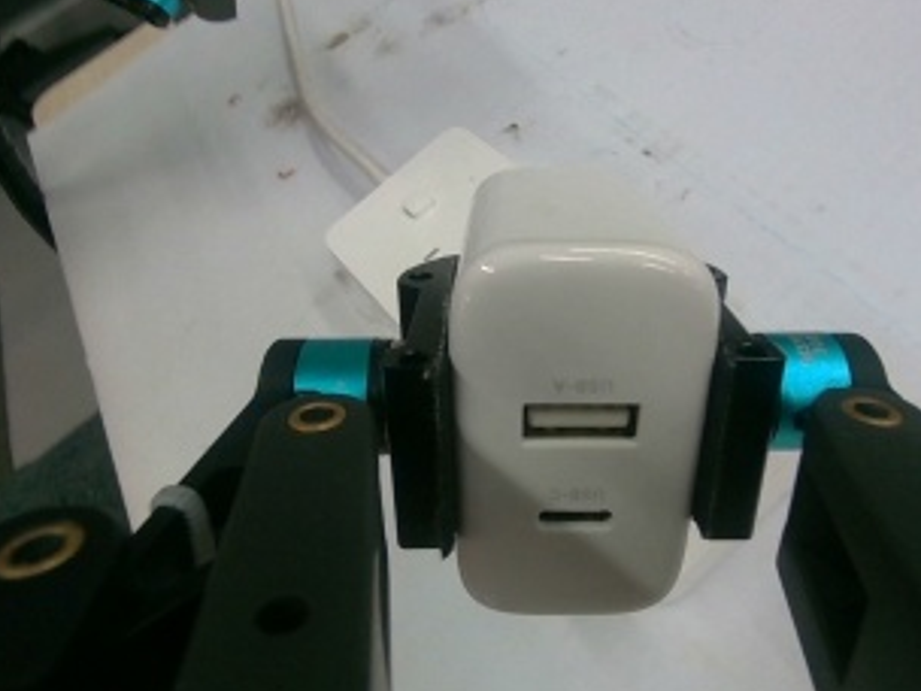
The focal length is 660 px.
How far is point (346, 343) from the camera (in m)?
0.096
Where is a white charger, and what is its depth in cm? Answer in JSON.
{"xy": [586, 307], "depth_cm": 8.2}
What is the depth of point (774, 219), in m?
0.273
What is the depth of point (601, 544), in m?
0.096
